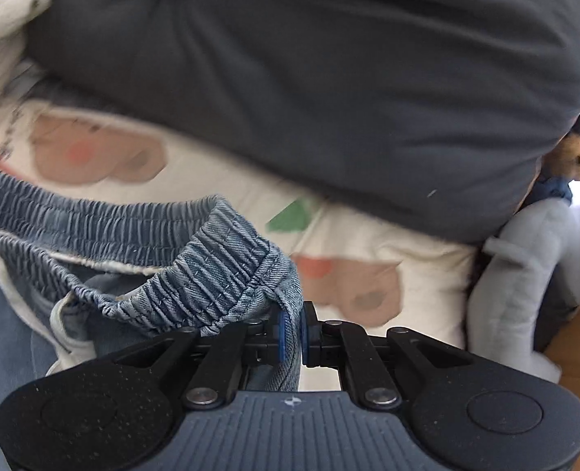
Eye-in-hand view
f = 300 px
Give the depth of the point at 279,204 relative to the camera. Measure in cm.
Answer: approximately 33.3 cm
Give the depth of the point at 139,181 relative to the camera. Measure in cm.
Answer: approximately 29.4 cm
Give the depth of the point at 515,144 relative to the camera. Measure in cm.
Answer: approximately 24.1 cm
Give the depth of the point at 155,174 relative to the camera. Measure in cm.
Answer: approximately 30.2 cm
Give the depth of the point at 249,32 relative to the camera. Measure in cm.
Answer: approximately 23.1 cm
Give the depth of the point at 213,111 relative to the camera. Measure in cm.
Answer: approximately 29.6 cm
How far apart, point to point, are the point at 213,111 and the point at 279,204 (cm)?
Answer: approximately 12.6 cm
